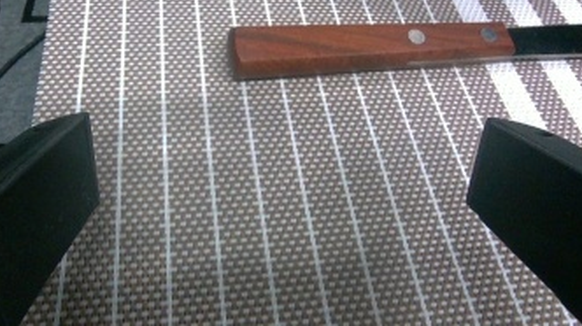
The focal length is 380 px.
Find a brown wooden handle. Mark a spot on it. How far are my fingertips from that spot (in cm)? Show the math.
Where the fingertips would meet: at (279, 141), depth ≈ 11.4 cm
Brown wooden handle: at (297, 49), depth ≈ 12.2 cm
Ahead = object depth - fingertip depth = 12.2 - 11.4 = 0.8 cm
Right of the fingertips ≈ 0.6 cm
Down from the fingertips ≈ -2.9 cm
Total distance = √(ahead² + right² + down²) = √(0.8² + 0.6² + (-2.9)²) = 3.1 cm
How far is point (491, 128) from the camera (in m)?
0.083
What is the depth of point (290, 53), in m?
0.120
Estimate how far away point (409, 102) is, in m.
0.126
